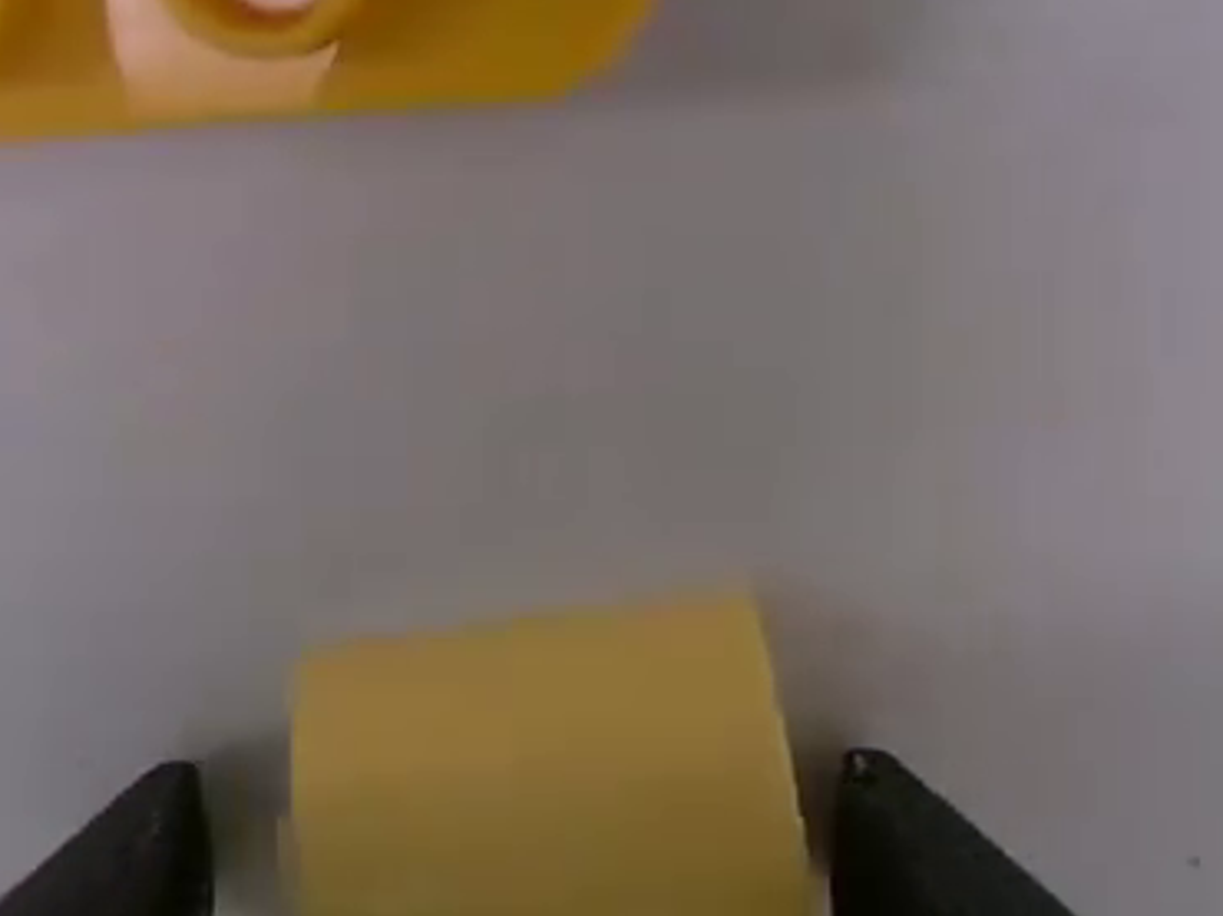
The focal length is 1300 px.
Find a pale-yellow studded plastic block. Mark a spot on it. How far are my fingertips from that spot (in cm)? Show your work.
Where the fingertips would meet: pixel (525, 831), depth ≈ 9.5 cm
Pale-yellow studded plastic block: pixel (553, 884), depth ≈ 7.5 cm
Forward = object depth - fingertip depth = 7.5 - 9.5 = -2.0 cm
Right of the fingertips ≈ 0.1 cm
Down from the fingertips ≈ -0.4 cm
Distance = sqrt(forward^2 + right^2 + down^2) = sqrt((-2.0)^2 + 0.1^2 + (-0.4)^2) = 2.0 cm
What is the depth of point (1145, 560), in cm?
8.7
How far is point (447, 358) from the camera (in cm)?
8.4
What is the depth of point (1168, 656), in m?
0.090
